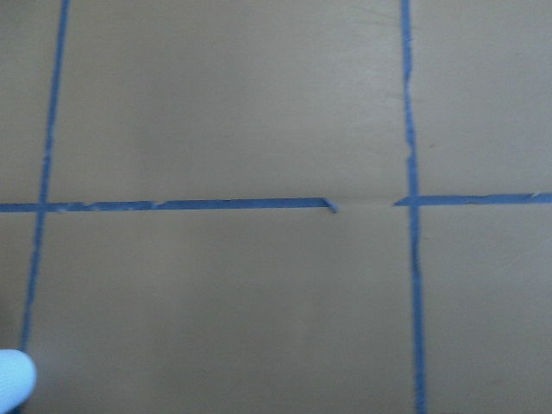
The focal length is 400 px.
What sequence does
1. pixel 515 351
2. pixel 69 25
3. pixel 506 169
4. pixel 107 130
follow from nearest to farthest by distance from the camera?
pixel 515 351, pixel 506 169, pixel 107 130, pixel 69 25

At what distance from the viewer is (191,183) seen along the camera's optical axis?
0.426m

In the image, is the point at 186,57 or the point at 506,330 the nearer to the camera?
the point at 506,330

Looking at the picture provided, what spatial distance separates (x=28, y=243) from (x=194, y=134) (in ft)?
0.699

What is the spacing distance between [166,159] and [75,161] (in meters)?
0.103

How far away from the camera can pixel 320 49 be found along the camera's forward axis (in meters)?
0.443

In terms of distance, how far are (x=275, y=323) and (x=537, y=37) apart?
1.346 ft

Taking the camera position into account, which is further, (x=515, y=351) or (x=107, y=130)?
(x=107, y=130)

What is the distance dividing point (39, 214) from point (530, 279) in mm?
509

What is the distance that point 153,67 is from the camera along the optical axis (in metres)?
0.455

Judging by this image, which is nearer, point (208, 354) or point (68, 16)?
point (208, 354)

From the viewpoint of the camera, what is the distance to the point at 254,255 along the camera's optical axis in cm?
40.7

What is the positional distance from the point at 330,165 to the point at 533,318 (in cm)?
24.3

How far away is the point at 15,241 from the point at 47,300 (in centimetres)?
7.6

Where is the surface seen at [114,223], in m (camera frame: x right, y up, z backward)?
(-0.173, -0.019, -0.424)

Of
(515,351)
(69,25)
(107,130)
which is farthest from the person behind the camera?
(69,25)

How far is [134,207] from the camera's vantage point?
0.426 metres

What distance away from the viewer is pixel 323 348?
0.386 metres

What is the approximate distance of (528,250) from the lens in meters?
0.388

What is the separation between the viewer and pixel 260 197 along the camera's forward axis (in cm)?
41.8

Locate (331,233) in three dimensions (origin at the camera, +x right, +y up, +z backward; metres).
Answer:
(0.055, -0.028, -0.405)

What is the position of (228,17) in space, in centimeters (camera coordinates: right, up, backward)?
(-5.6, 21.6, -45.9)

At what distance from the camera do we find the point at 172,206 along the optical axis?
0.423 m
